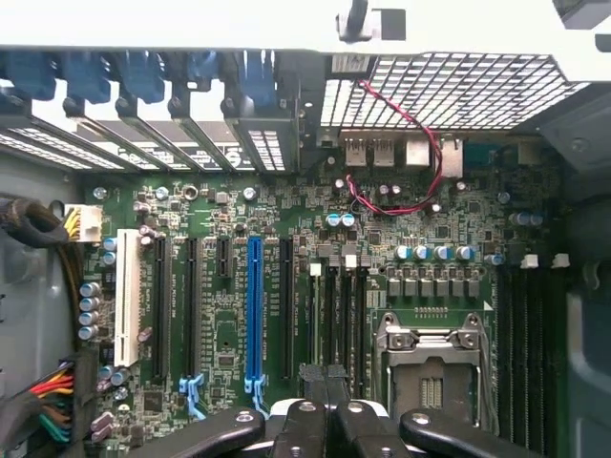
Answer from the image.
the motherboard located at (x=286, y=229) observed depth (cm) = 25.2
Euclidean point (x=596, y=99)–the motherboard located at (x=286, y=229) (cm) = 17.5
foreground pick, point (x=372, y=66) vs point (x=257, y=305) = point (x=372, y=66)
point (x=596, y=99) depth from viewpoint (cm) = 16.4
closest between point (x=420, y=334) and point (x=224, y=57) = point (x=224, y=57)
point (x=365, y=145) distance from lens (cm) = 23.8
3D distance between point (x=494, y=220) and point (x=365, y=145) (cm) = 10.3
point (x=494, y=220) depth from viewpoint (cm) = 25.3
